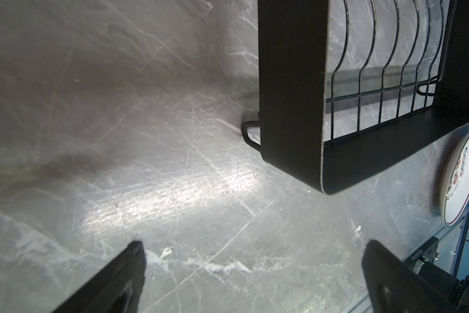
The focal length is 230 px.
Q: What's the left-right separation from the fingertips to the rack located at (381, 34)? Give it in cm. Round it. Answer in JSON. Positive means right.
A: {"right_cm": 13}
